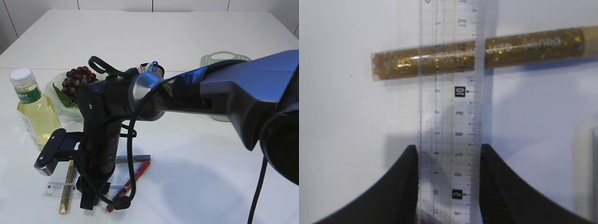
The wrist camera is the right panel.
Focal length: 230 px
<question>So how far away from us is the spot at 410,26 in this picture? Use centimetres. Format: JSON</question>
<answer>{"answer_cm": 12.0}</answer>
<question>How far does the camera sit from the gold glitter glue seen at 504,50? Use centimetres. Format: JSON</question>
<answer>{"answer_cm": 10.4}</answer>
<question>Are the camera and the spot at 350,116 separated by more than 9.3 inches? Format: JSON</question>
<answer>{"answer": false}</answer>
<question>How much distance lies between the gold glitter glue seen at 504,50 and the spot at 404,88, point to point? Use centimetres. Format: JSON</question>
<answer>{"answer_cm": 5.6}</answer>
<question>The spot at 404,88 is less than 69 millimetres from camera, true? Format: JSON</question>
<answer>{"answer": false}</answer>
